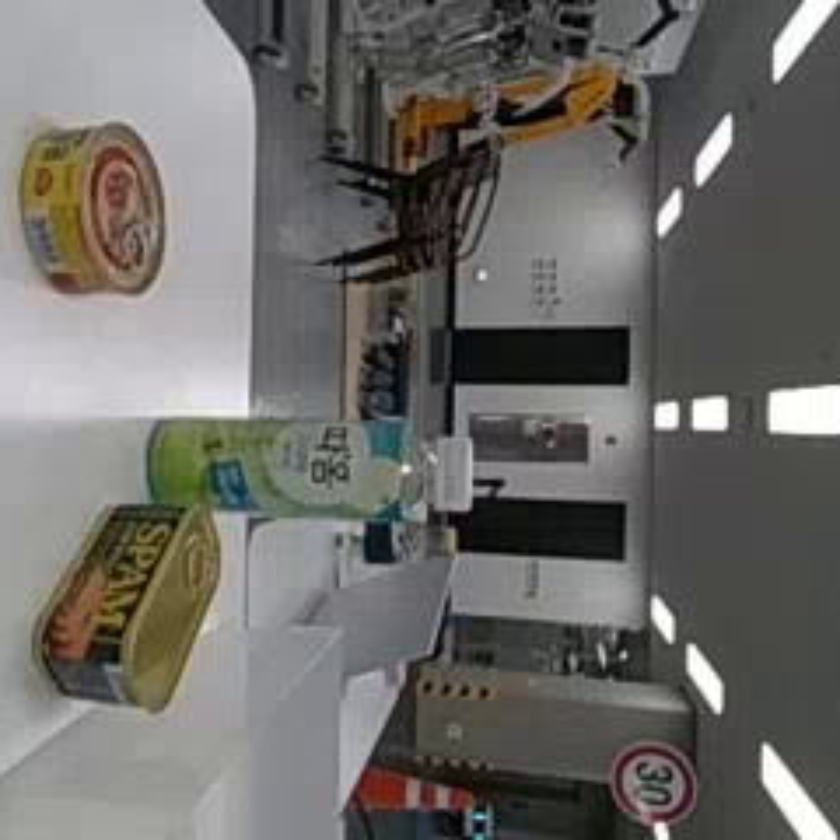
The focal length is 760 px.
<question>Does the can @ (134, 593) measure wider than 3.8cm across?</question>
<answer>yep</answer>
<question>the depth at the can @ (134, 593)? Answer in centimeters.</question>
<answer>about 33.9cm</answer>
